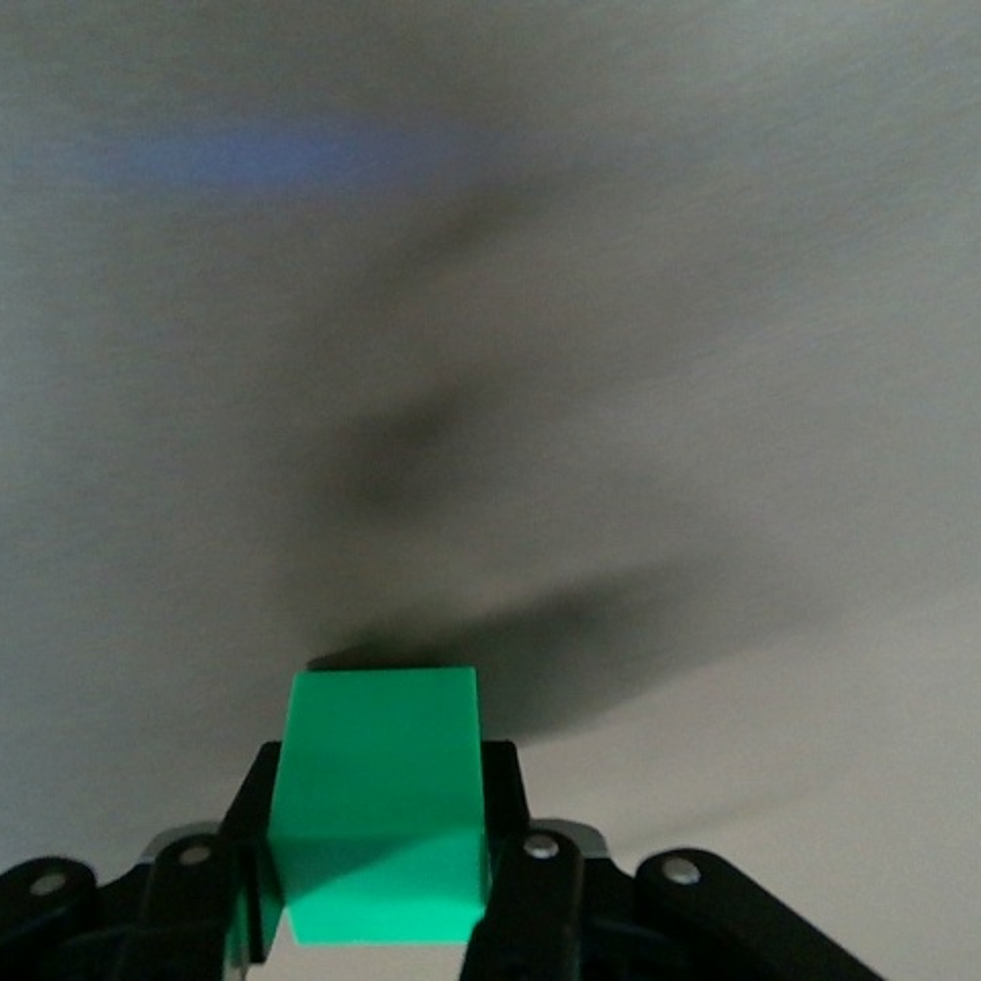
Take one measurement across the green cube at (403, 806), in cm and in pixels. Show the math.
Physical span ≈ 3.4 cm
Edges: (270, 806), (485, 806)
Span in pixels = 485 − 270 = 215 px
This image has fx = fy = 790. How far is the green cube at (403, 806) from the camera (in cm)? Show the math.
Distance from the camera = focal length × physical span ÷ span in pixels = 790 × 3.4 ÷ 215 = 12.5 cm
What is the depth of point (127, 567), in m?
0.140
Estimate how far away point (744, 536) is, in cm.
14.4
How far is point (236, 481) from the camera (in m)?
0.131
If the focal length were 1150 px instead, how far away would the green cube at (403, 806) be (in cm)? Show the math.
Distance from the camera = focal length × physical span ÷ span in pixels = 1150 × 3.4 ÷ 215 = 18.2 cm
